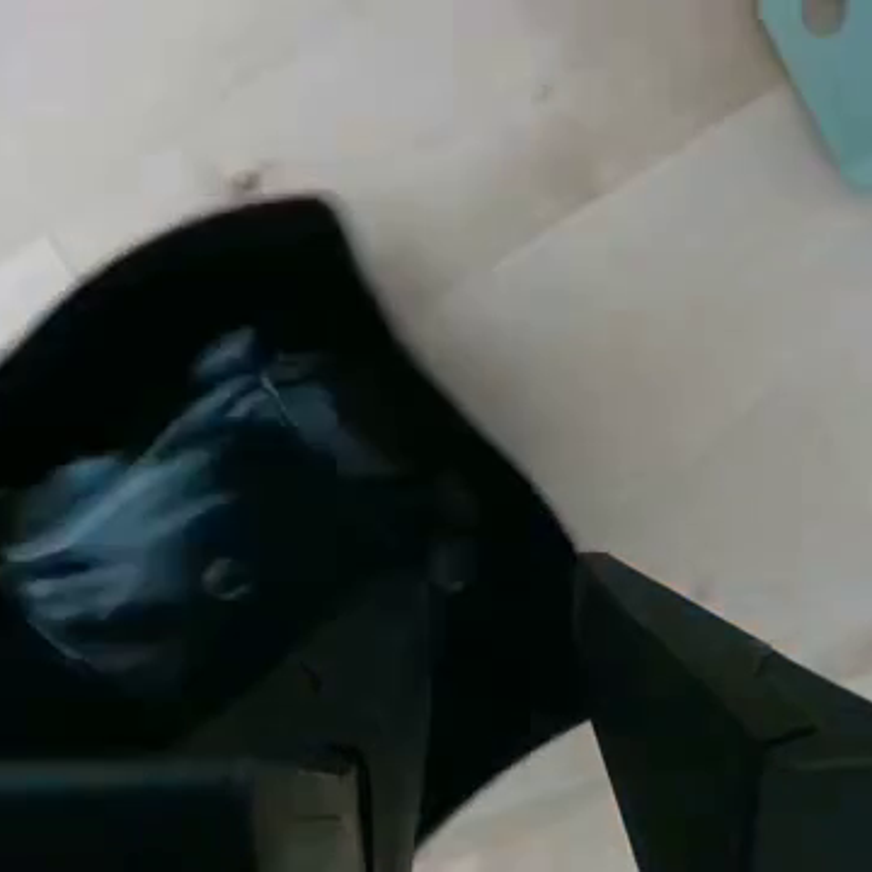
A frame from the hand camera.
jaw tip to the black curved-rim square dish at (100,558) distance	6.9 cm.
